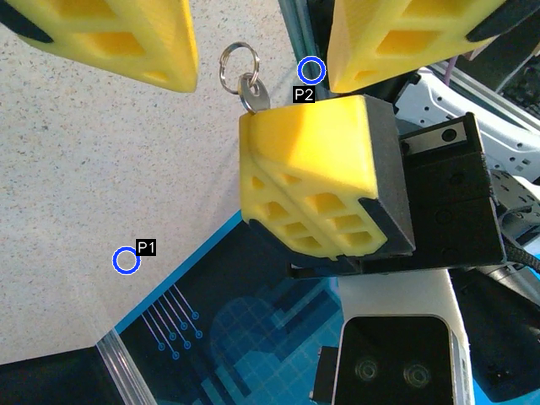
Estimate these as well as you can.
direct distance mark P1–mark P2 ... 456mm
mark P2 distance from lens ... 539mm
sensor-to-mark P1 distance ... 586mm
